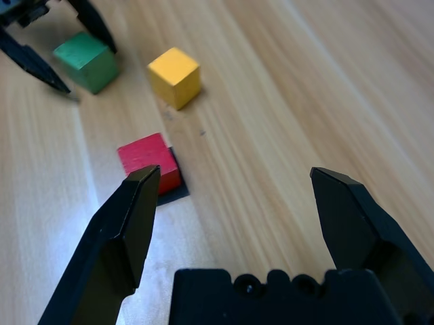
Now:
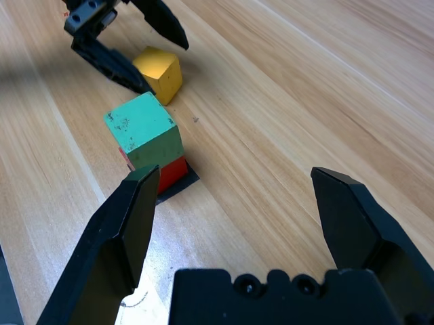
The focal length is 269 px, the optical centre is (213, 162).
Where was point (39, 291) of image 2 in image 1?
[11, 266]
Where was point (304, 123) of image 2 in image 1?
[308, 163]
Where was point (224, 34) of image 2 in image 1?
[255, 49]
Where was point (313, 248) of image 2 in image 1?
hidden
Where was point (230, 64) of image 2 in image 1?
[252, 82]
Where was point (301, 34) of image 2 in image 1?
[333, 67]
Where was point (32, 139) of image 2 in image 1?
[43, 114]
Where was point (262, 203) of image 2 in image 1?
[243, 235]
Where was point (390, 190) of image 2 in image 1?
hidden
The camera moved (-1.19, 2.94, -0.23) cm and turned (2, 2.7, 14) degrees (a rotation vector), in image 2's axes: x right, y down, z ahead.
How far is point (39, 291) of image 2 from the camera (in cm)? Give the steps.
Match in image 1: (11, 266)
Lens distortion: small
Without the rotation = (11, 266) rotated by (-2, -2.7, -14) degrees = (21, 331)
Shift in y = 331 - 291 = 40 px
Pixels from centre = 331 - 162 = 169 px
Depth = (focal length * move down - pixels from centre * move ahead) / shift = (269 * 2.94 - 169 * (-0.23)) / 40 = (790.86 - (-38.87)) / 40 = 829.73 / 40 = 20.7 cm
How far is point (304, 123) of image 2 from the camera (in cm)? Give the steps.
Match in image 1: (308, 163)
Lens distortion: small
Without the rotation = (308, 163) rotated by (-2, -2.7, -14) degrees = (293, 151)
Shift in y = 151 - 123 = 28 px
Pixels from centre = 151 - 162 = -11 px
Depth = (focal length * move down - pixels from centre * move ahead) / shift = (269 * 2.94 - (-11) * (-0.23)) / 28 = (790.86 - 2.53) / 28 = 788.33 / 28 = 28.2 cm
